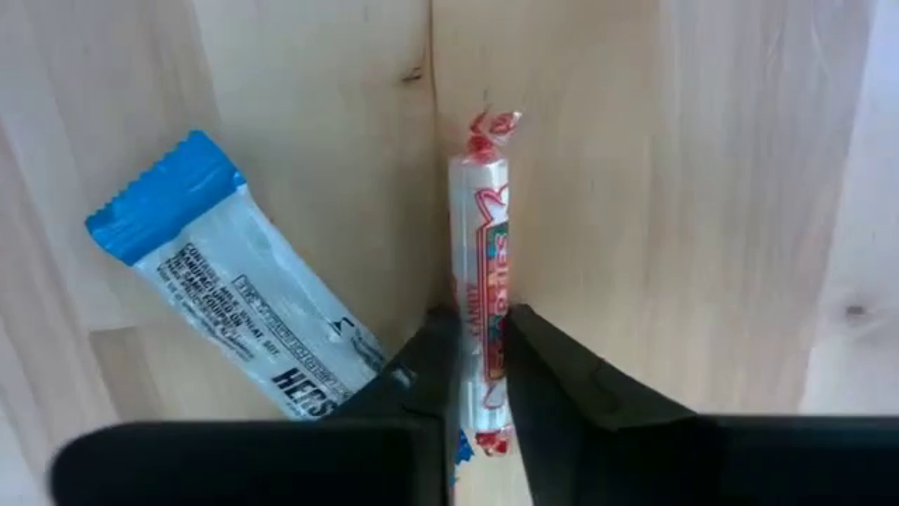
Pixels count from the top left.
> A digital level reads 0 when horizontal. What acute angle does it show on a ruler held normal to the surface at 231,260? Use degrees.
80 degrees.
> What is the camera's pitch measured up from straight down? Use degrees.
19 degrees.
